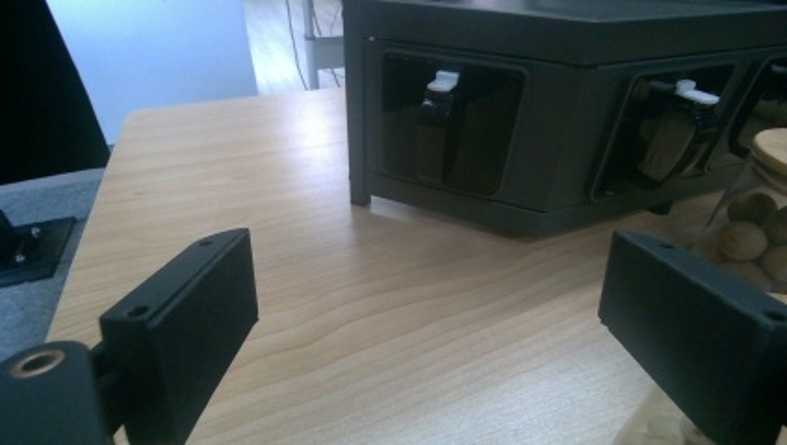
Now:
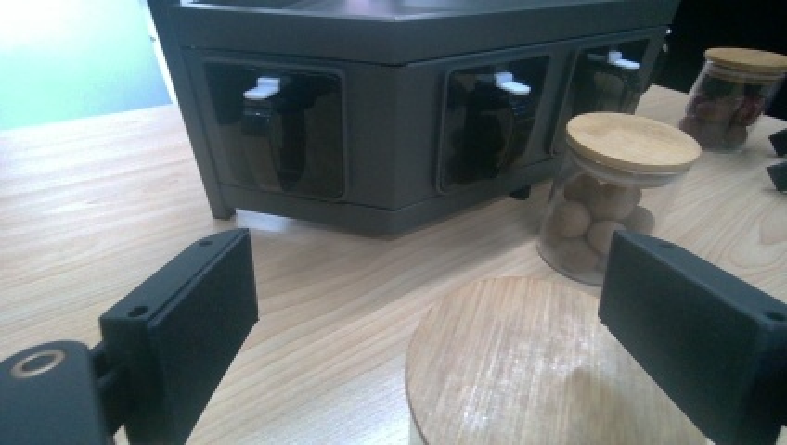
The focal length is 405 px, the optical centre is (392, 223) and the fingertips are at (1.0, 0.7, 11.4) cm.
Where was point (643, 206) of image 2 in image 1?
out of view
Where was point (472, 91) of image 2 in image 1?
[645, 98]
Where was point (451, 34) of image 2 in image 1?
[643, 38]
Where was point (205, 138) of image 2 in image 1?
[363, 124]
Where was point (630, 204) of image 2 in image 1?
out of view
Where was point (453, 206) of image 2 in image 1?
[597, 215]
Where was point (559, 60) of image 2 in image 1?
[742, 70]
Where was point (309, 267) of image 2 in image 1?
[452, 261]
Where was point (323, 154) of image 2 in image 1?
[482, 150]
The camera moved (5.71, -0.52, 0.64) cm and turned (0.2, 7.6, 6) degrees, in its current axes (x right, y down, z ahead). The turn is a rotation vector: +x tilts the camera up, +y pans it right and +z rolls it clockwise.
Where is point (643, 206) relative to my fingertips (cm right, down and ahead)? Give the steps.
Match in image 1: out of view, so can't triangulate
Depth by eye ~ 20.5 cm
Right of the camera = (x - centre x) * depth / focal length = (643 - 392) * 20.5 / 405 = 12.7 cm
Down from the camera = (y - centre y) * depth / focal length = (206 - 223) * 20.5 / 405 = -0.9 cm
From the fingertips = (right, down, depth) - fingertips = (12.7, -0.9, 20.5) - (1.0, 0.7, 11.4) = (11.7, -1.6, 9.1) cm
Is that point where the fingertips would close? no
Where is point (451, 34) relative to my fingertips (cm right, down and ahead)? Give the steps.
Match in image 1: (643, 38)
Lens distortion: small
Corrected for the turn = (643, 38) rotated by (-0.2, -7.6, -6) degrees = (555, 31)
Shift in x = 555 - 451 = 104 px
Pixels from centre = 555 - 392 = 163 px
Depth = (focal length * move right - pixels from centre * move ahead) / shift = (405 * 5.71 - 163 * 0.64) / 104 = (2312.55 - 104.32) / 104 = 2208.23 / 104 = 21.2 cm
Right of the camera = (x - centre x) * depth / focal length = (451 - 392) * 21.2 / 405 = 3.1 cm
Down from the camera = (y - centre y) * depth / focal length = (34 - 223) * 21.2 / 405 = -9.9 cm
From the fingertips = (right, down, depth) - fingertips = (3.1, -9.9, 21.2) - (1.0, 0.7, 11.4) = (2.1, -10.6, 9.8) cm
Is that point where the fingertips would close? no
